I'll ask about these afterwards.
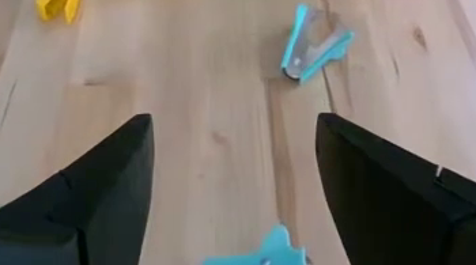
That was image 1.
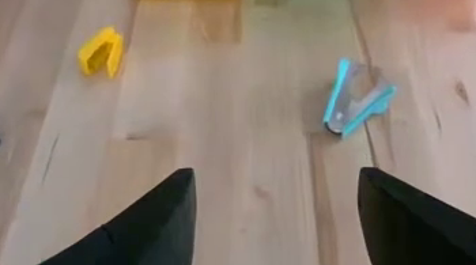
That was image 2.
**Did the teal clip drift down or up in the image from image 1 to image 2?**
down

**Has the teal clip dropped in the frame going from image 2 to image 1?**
no

